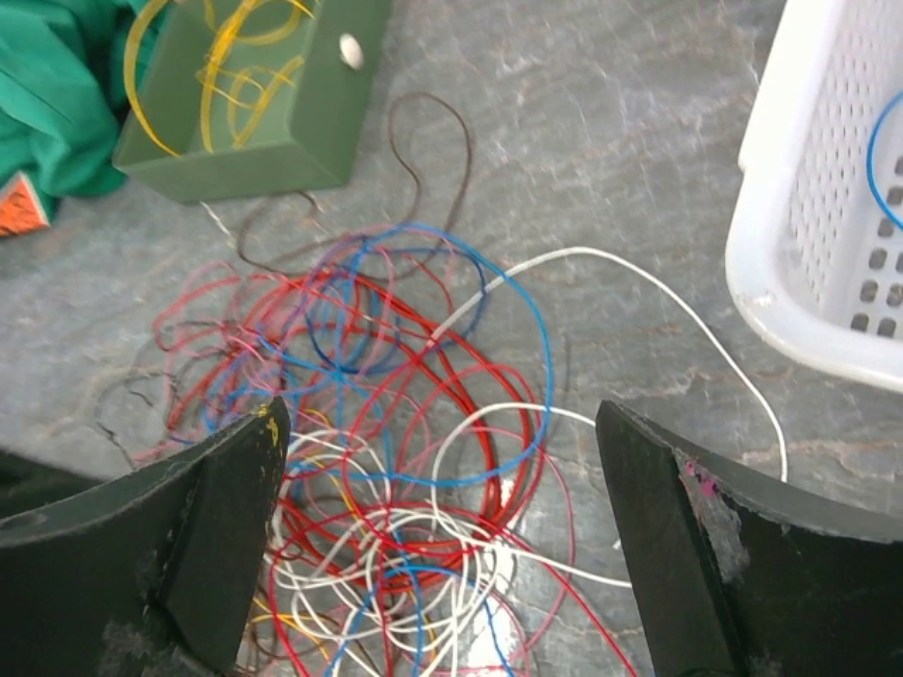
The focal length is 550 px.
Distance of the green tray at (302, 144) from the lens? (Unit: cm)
Somewhere near 36.3 centimeters.
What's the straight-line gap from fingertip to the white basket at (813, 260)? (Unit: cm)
16.8 centimeters in a straight line.
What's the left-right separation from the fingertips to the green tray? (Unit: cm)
Something like 9.3 centimeters left.
